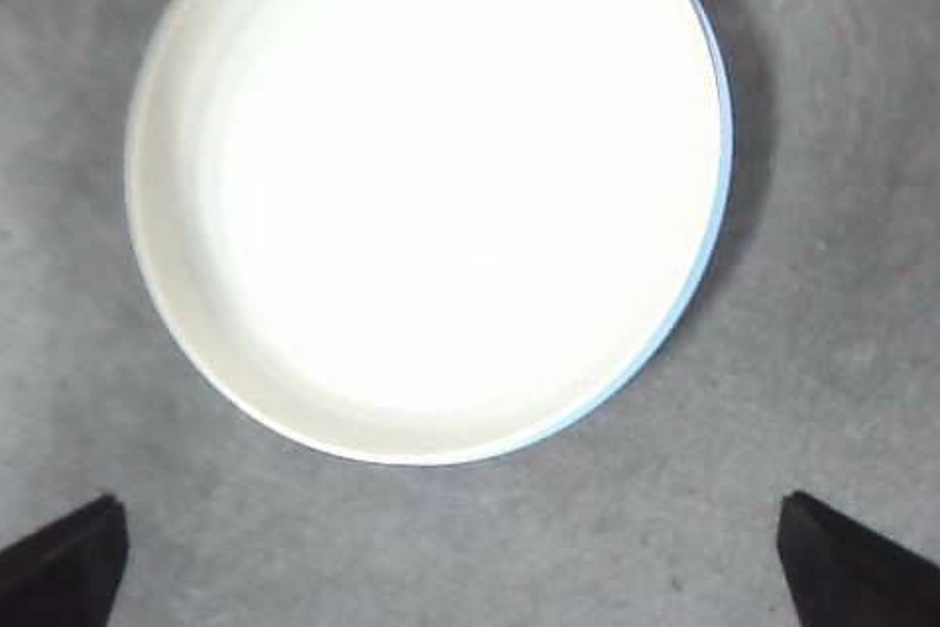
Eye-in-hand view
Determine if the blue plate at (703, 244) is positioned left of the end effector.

no

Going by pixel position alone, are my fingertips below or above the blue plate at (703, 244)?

below

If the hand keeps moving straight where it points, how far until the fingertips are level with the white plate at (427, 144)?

about 21.4 cm

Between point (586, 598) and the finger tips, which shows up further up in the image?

the finger tips

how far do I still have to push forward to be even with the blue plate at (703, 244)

about 14.7 cm

